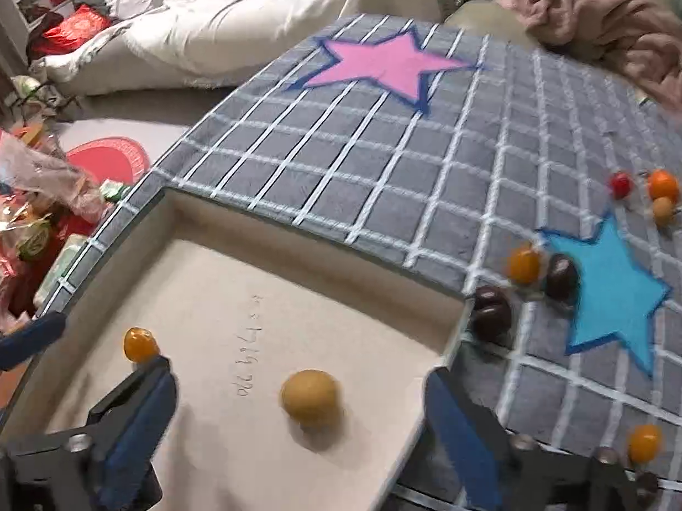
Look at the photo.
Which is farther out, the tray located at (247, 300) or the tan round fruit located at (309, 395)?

From the camera's viewpoint, the farther of the tray located at (247, 300) and the tan round fruit located at (309, 395) is the tray.

